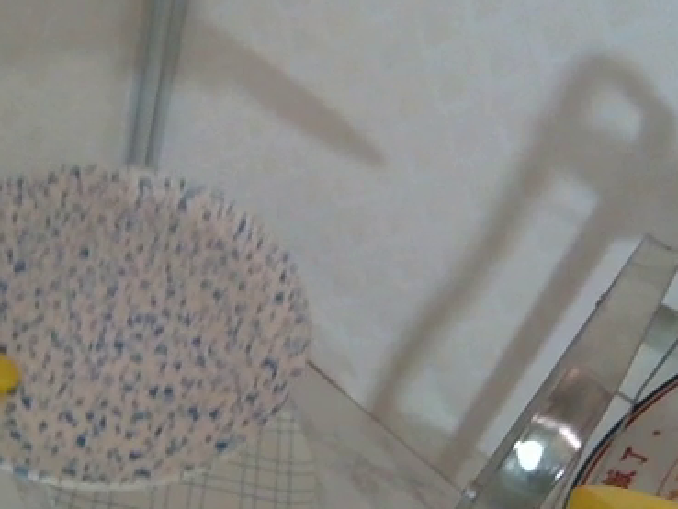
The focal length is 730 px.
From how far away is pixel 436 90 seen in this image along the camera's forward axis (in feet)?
2.02

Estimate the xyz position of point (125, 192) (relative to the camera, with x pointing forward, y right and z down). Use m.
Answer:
(0.505, -0.153, -0.045)

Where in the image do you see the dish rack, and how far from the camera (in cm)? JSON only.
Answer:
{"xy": [553, 429], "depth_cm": 27.6}

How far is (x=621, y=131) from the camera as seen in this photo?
537 mm

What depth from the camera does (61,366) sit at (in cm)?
40.8

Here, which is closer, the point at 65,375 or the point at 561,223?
the point at 65,375

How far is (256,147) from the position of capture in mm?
773

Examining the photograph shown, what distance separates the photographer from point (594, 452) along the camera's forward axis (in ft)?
1.30

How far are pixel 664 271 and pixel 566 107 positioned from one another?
222mm

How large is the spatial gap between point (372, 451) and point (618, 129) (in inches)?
15.76

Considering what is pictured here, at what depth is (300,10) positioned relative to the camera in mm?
674

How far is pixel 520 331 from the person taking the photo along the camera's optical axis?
0.65 metres

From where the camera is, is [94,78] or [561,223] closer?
[561,223]

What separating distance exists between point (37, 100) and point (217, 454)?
0.49 metres

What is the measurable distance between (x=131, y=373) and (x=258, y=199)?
402mm

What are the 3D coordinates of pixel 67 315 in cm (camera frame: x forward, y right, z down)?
(43.4, -16.9, 3.8)

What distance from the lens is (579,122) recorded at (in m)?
0.55

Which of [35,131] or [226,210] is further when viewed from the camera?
[35,131]
